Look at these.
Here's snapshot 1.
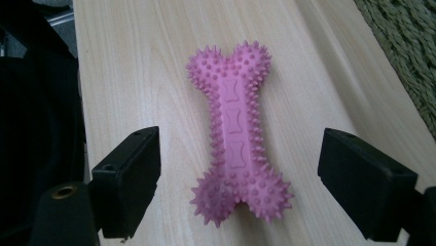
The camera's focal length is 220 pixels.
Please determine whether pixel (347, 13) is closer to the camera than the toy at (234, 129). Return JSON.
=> {"estimate": false}
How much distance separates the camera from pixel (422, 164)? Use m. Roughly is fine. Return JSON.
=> {"estimate_m": 0.14}
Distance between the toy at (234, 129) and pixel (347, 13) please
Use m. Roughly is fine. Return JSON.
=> {"estimate_m": 0.14}
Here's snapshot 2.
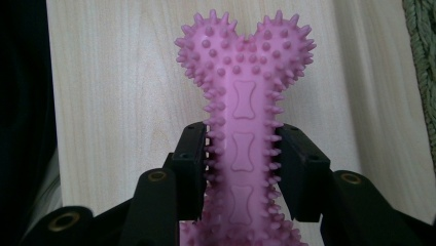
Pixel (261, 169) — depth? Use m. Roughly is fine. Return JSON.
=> {"estimate_m": 0.07}
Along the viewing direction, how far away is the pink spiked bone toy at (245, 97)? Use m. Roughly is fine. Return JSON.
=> {"estimate_m": 0.07}
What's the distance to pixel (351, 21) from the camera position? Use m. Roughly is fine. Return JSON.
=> {"estimate_m": 0.15}
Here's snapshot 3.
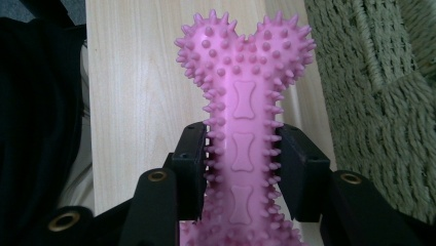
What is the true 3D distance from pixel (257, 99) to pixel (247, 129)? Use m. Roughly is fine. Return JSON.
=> {"estimate_m": 0.01}
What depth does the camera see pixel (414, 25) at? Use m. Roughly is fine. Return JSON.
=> {"estimate_m": 0.12}
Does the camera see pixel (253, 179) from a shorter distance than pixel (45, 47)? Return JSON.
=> {"estimate": true}
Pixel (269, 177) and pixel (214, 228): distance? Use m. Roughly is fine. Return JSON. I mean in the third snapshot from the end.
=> {"estimate_m": 0.05}
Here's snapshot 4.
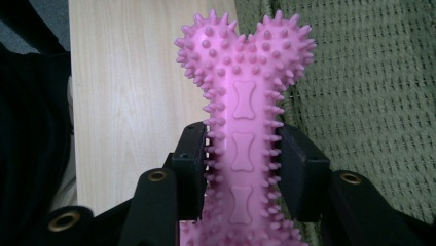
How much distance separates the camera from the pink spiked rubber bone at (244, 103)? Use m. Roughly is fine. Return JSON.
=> {"estimate_m": 0.08}
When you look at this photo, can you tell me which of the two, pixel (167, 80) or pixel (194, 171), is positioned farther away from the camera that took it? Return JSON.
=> {"estimate": "pixel (167, 80)"}
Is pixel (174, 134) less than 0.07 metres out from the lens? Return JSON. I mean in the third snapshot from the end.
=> {"estimate": false}
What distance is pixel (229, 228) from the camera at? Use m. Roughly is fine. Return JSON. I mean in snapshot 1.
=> {"estimate_m": 0.14}
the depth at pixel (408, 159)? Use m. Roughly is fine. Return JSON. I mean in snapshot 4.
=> {"estimate_m": 0.27}
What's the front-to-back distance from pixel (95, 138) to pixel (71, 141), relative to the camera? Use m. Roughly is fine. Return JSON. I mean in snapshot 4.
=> {"estimate_m": 0.08}
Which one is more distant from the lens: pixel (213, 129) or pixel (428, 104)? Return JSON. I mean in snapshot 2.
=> {"estimate": "pixel (428, 104)"}
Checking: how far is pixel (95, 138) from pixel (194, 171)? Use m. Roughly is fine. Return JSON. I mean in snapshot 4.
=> {"estimate_m": 0.27}
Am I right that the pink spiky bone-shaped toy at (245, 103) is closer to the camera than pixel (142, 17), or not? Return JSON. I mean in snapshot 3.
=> {"estimate": true}
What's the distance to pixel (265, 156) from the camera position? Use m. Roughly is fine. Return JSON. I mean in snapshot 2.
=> {"estimate_m": 0.07}
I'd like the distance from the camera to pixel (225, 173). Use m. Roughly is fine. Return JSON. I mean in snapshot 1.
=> {"estimate_m": 0.13}
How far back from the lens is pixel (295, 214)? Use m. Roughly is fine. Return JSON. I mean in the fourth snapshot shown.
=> {"estimate_m": 0.07}
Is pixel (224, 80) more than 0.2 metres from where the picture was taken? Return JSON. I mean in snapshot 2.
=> {"estimate": false}
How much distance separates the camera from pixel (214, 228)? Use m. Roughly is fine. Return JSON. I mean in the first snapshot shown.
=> {"estimate_m": 0.15}
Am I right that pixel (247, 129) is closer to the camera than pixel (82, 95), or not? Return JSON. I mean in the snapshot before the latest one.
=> {"estimate": true}
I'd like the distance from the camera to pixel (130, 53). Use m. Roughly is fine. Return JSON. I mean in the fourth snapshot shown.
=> {"estimate_m": 0.31}
